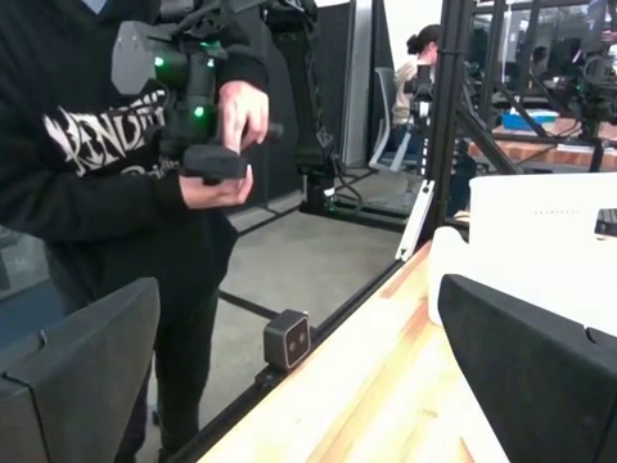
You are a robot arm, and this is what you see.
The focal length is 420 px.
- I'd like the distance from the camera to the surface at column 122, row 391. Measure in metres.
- 0.082 m
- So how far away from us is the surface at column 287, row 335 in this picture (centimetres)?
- 41.9 cm
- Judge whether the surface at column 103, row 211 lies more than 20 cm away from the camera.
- yes
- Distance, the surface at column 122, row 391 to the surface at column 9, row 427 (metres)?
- 0.033 m
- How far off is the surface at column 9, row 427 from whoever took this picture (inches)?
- 2.0 in
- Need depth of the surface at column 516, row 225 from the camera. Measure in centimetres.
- 35.9 cm
